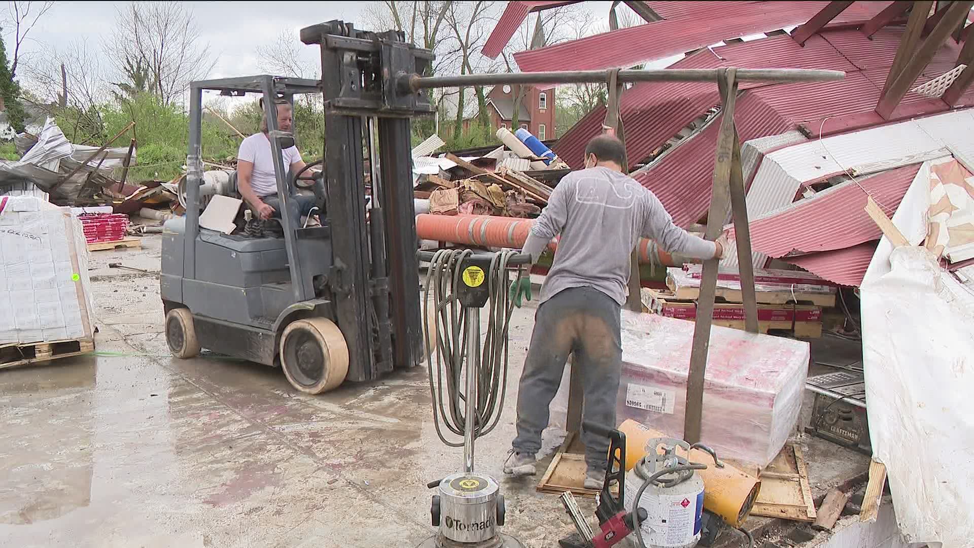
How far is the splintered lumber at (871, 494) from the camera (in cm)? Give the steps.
Opposite edges: (879, 462), (867, 521)
True size ≈ 33.6 cm
Apparent size = √((879 − 867)² + (521 − 462)²) = 60 px
Focal length ≈ 730 px
Depth = focal length × true size / apparent size = 730 × 33.6 / 60 = 408.8 cm
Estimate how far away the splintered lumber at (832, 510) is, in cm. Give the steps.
Opposite edges: (840, 490), (821, 529)
True size ≈ 24.2 cm
Apparent size = √((840 − 821)² + (529 − 490)²) = 43 px
Depth = focal length × true size / apparent size = 730 × 24.2 / 43 = 410.8 cm
